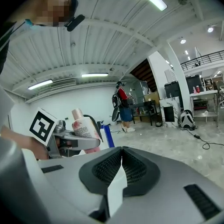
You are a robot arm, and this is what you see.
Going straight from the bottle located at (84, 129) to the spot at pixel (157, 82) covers 9.4 ft.
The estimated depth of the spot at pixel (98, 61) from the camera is 7.5 ft.
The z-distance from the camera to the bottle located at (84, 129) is 0.6 ft.
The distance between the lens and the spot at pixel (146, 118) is 8.7 ft.
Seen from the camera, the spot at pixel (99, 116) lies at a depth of 12.7 ft.
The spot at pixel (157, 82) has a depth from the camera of 6.6 ft.
